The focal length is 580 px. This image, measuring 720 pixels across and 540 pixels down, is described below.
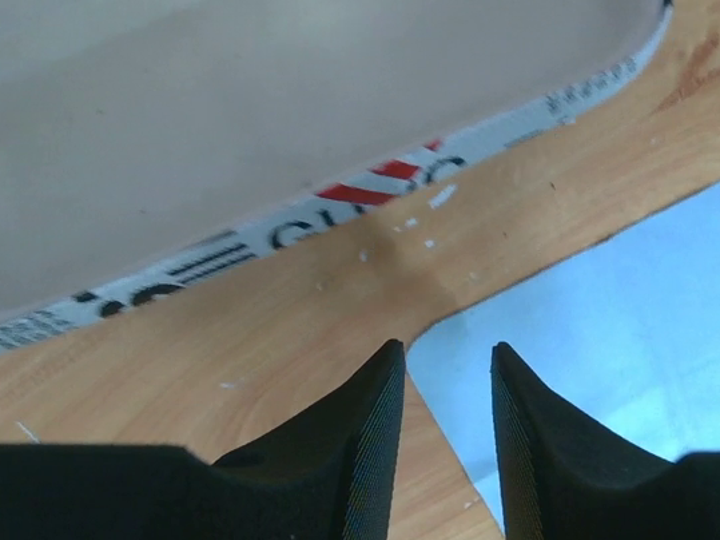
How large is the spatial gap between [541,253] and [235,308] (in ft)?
0.279

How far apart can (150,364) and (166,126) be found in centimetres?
6.5

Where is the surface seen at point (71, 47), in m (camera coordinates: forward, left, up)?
(0.139, 0.063, 0.049)

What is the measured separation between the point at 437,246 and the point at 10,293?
0.311 feet

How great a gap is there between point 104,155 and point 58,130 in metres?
0.012

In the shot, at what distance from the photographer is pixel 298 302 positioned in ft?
0.527

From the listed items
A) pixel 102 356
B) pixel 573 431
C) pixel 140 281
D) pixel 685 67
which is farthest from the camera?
pixel 102 356

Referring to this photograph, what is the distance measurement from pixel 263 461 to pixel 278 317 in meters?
0.089

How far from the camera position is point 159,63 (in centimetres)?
14.0

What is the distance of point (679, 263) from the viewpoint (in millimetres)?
158

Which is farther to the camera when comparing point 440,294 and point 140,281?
point 440,294

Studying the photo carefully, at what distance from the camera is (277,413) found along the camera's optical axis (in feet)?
0.567

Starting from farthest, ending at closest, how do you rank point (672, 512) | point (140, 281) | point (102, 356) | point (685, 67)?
point (102, 356) > point (685, 67) > point (140, 281) > point (672, 512)

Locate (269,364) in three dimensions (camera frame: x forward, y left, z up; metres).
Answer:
(0.167, 0.025, -0.026)

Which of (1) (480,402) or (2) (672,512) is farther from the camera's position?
(1) (480,402)

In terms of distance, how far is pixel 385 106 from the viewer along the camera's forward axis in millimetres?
143

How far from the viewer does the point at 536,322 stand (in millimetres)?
164

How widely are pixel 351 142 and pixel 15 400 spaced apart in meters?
0.115

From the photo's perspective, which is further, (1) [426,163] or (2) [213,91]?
(2) [213,91]

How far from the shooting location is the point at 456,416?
0.174 m

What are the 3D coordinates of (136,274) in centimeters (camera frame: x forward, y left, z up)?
(10.4, 3.7, -0.1)

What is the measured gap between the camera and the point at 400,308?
0.162m

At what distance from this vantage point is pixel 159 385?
0.554 feet
